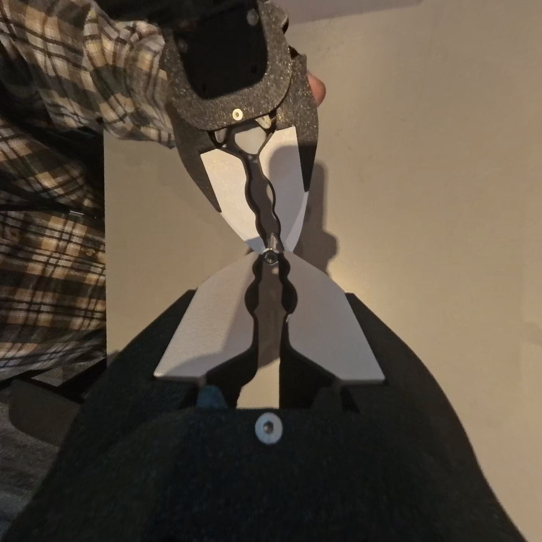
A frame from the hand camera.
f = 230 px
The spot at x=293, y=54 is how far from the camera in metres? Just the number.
0.141
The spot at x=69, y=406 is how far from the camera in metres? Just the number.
0.390
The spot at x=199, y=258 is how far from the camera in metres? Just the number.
0.288
